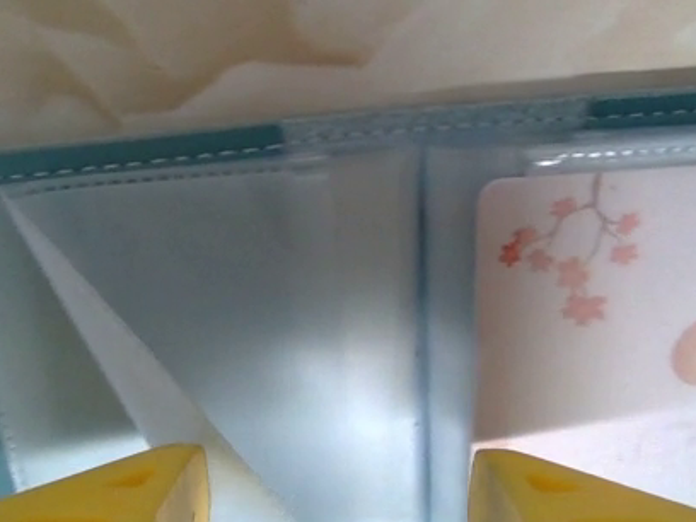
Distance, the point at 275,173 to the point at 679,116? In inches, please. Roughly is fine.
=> 2 in.
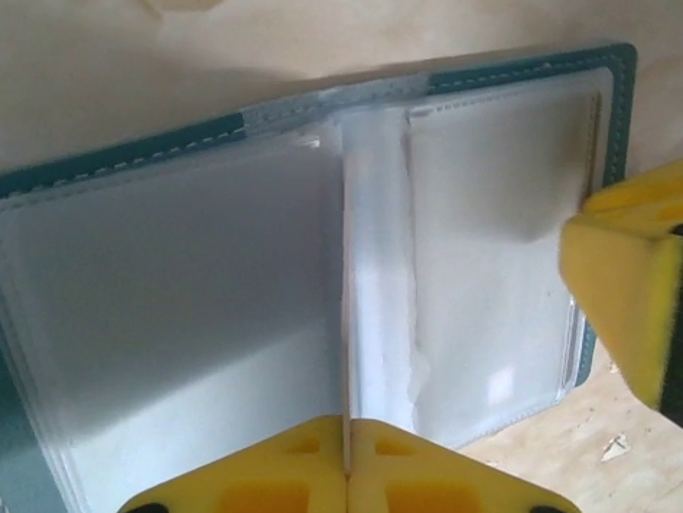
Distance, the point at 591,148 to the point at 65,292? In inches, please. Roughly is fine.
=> 5 in.
